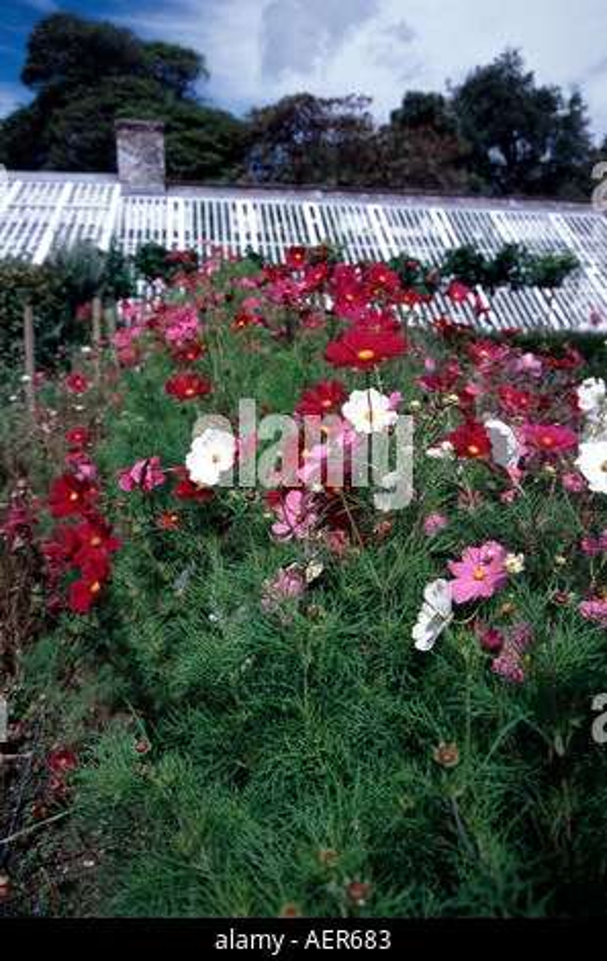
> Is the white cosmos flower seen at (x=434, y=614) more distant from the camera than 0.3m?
Yes
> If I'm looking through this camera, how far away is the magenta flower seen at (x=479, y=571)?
Approximately 65.1cm
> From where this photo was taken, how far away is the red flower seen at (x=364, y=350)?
Approximately 69.9cm
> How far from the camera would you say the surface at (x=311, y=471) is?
Approximately 70.4cm
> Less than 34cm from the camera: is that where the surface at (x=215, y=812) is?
No
